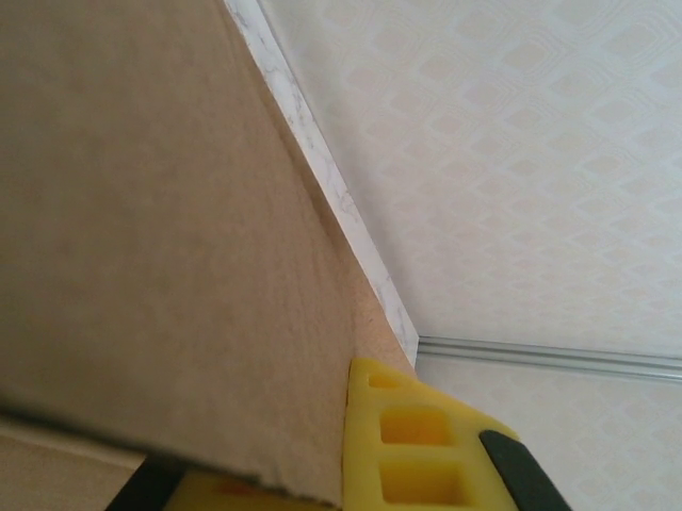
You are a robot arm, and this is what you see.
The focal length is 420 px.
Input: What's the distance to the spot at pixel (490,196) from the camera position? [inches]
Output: 19.0 in
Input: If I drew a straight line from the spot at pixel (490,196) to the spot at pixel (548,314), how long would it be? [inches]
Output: 12.3 in
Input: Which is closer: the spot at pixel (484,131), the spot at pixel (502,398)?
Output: the spot at pixel (484,131)
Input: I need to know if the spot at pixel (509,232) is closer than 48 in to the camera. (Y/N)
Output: Y
